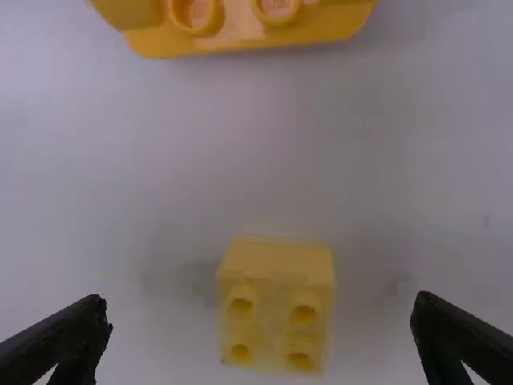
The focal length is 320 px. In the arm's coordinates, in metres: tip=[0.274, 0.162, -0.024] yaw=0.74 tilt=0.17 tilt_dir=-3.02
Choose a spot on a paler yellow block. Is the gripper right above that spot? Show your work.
Paler yellow block: at (275, 281)
Where the gripper would land: (259, 311)
Offset right in the image ≈ 0.006 m
Offset up in the image ≈ 0.018 m
Image right, in the arm's axes = (cos(yaw), sin(yaw)) = (cos(0.74), sin(0.74)) = (0.738, 0.674)
Image up, in the arm's axes = (-sin(yaw), cos(yaw)) = (-0.674, 0.738)
Move = offset right × image right + offset up × image up = 0.006 × (0.738, 0.674) + 0.018 × (-0.674, 0.738) = (-0.008, 0.017) m
Goal = tip + move = (0.274, 0.162) + (-0.008, 0.017) = (0.266, 0.179) m
Length of the move = √((-0.008)² + 0.017²) = 0.019 m
Lined up (within 0.02 m)? 0.019 < 0.02, so yes
